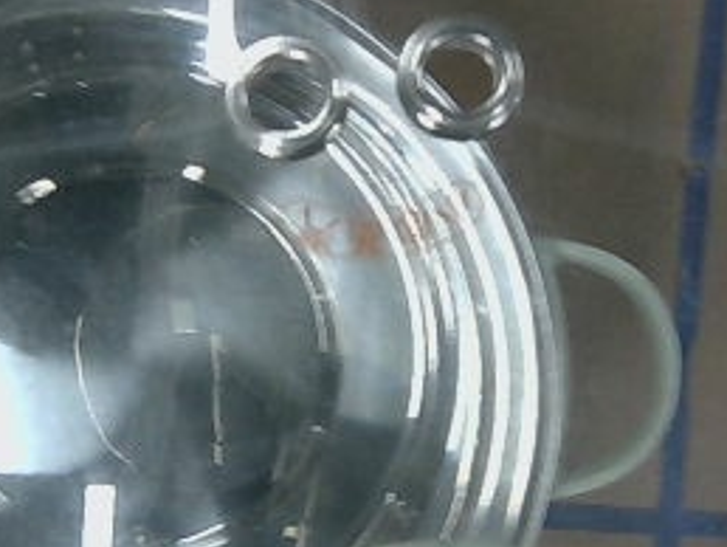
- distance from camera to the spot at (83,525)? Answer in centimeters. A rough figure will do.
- around 29cm
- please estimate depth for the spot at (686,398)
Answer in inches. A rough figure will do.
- around 19in
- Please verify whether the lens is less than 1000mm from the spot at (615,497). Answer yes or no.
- yes
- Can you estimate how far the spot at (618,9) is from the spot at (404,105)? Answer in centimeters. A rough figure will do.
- around 25cm
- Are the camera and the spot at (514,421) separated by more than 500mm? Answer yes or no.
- no
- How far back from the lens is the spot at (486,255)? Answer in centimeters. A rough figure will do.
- around 30cm
